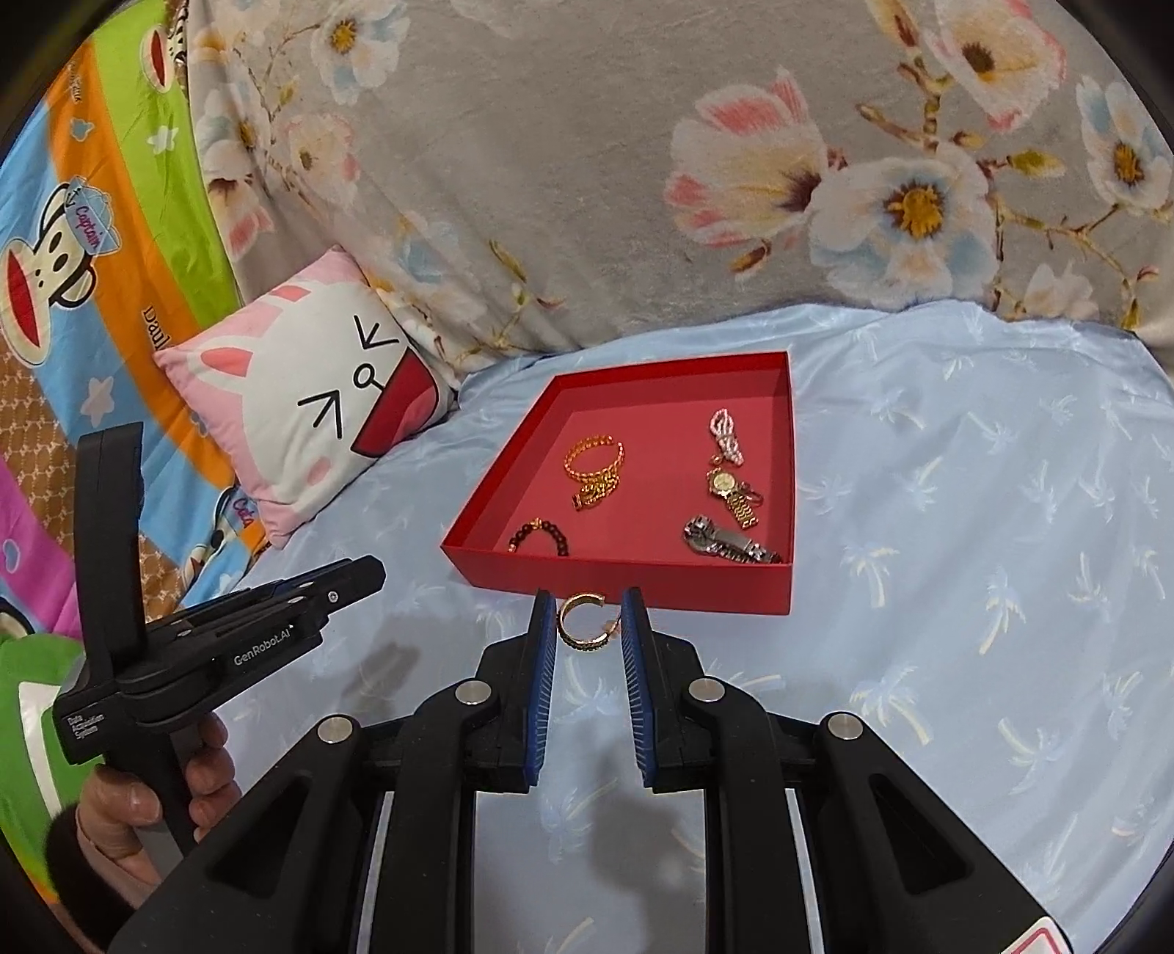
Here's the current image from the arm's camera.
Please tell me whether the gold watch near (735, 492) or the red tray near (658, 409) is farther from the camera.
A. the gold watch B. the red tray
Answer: B
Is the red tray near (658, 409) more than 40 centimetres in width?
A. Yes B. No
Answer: B
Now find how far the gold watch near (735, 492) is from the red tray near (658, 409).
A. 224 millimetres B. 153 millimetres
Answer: B
